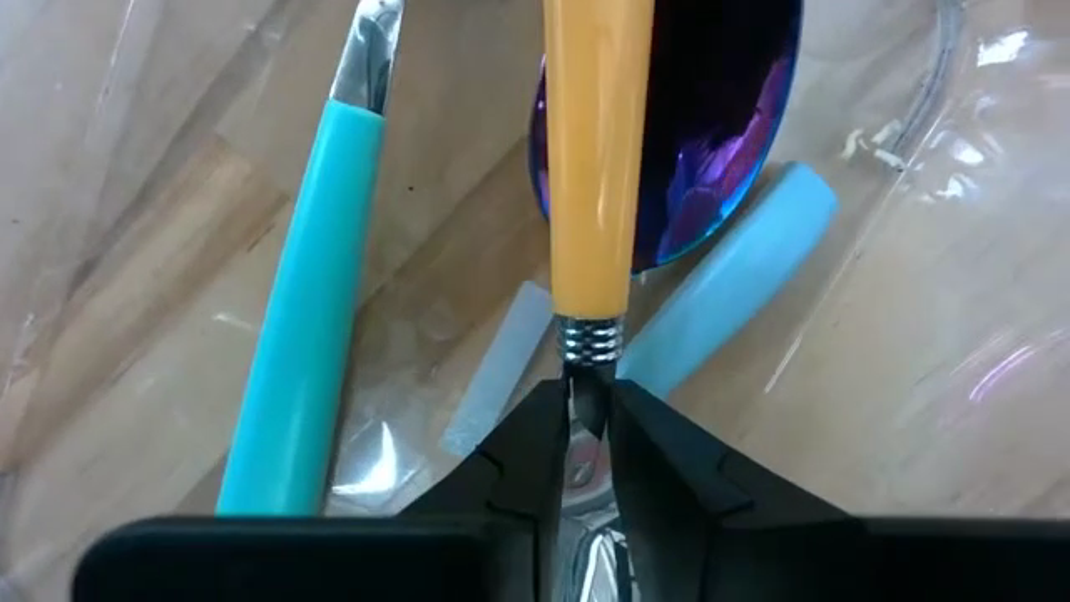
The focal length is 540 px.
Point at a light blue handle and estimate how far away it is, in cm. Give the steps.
Position in the image: (285, 433)
Edge pixels: (268, 304), (351, 323)
Size in the image = √((351 − 268)² + (323 − 304)²) = 85 px
Physical size ≈ 1.6 cm
Distance from the camera = focal length × physical size ÷ size in the image = 540 × 1.6 ÷ 85 = 10.2 cm
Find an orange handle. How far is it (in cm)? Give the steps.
Position in the image: (596, 27)
Edge pixels: (549, 159), (639, 159)
Size in the image = 639 − 549 = 90 px
Physical size ≈ 1.4 cm
Distance from the camera = focal length × physical size ÷ size in the image = 540 × 1.4 ÷ 90 = 8.4 cm
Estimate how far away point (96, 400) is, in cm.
11.6
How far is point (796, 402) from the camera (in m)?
0.130
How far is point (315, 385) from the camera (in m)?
0.106
